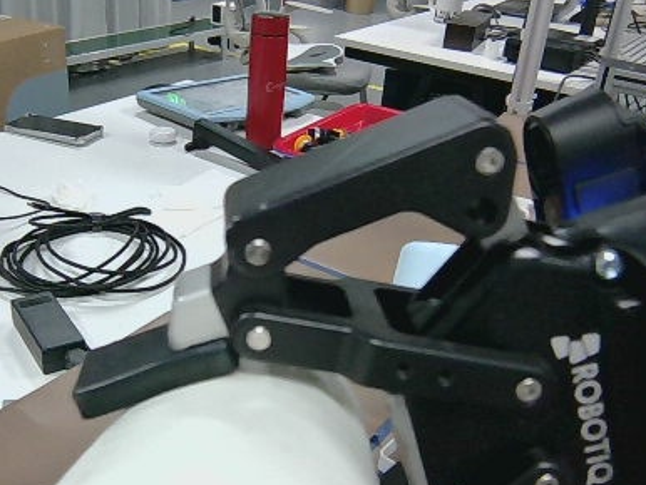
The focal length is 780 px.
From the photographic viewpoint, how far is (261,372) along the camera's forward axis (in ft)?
0.555

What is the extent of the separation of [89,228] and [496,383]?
91.0 centimetres

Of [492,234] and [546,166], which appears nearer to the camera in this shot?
[492,234]

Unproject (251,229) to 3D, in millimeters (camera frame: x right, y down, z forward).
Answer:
(-14, -2, 154)

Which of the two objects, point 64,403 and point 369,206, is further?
point 64,403

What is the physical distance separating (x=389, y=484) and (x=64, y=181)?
104.4 cm

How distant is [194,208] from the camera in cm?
110.7

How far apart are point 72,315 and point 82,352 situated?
102 millimetres

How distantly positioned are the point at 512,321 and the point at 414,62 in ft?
6.636

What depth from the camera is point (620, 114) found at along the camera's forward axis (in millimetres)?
236

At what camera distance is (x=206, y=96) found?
1.474 meters

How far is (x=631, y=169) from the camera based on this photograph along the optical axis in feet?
0.773

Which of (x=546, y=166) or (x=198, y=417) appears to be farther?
(x=546, y=166)

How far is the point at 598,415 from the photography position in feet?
0.578

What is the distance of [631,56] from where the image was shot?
1.893m

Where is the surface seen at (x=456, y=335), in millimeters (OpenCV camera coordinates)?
(28, 20, 170)

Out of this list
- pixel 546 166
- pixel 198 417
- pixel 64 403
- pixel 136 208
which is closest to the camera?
pixel 198 417

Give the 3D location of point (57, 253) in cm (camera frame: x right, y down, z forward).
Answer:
(-33.2, 1.3, 94.5)

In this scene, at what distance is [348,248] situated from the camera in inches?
34.51

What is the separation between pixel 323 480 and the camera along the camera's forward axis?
0.136 metres

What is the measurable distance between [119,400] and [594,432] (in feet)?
0.344

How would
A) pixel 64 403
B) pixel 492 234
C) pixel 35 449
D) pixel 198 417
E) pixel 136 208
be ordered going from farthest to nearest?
pixel 136 208
pixel 64 403
pixel 35 449
pixel 492 234
pixel 198 417
